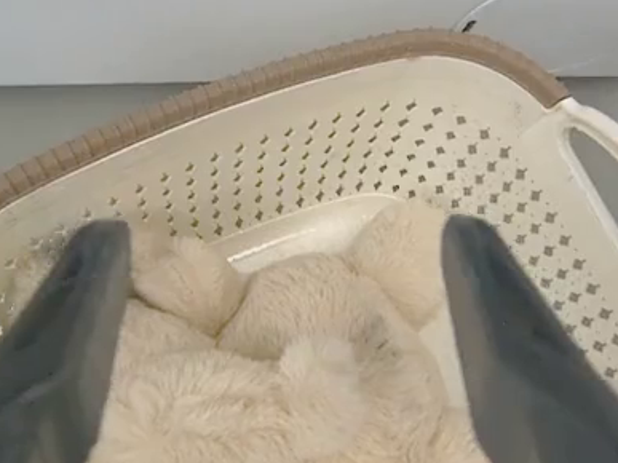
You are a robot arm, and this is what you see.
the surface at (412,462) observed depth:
33.4 centimetres
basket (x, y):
(320,152)
